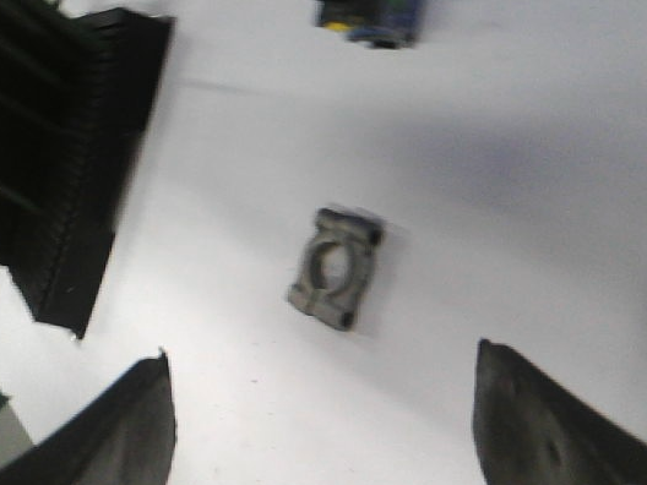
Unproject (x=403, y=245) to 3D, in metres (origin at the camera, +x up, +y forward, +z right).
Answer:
(-0.001, 0.275, 0.036)

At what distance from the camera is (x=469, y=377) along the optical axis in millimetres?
241

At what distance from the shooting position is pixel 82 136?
464 mm

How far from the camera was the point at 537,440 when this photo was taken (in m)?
0.09

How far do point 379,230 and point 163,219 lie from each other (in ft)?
0.67

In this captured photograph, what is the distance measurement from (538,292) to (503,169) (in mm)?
52

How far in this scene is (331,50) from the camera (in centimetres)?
33.1

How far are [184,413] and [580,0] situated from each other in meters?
0.30

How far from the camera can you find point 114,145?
0.46 metres

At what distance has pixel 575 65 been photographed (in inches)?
9.14

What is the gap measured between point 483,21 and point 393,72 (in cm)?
4.9

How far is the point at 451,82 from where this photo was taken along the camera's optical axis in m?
0.27

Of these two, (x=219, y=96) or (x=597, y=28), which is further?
(x=219, y=96)

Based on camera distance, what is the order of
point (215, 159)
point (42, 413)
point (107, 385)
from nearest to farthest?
point (215, 159)
point (107, 385)
point (42, 413)

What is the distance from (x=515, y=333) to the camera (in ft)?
0.76

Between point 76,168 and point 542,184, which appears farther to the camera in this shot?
point 76,168

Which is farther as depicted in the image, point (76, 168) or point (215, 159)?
point (76, 168)

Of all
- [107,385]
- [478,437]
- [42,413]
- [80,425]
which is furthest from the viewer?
[42,413]

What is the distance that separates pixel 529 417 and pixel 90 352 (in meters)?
0.43

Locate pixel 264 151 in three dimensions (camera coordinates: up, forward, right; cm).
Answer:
(5.5, 36.0, -3.6)

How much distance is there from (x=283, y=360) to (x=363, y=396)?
0.06 meters

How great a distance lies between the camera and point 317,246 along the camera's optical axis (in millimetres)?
299

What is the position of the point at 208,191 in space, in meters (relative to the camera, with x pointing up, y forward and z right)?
(0.033, 0.393, -0.075)
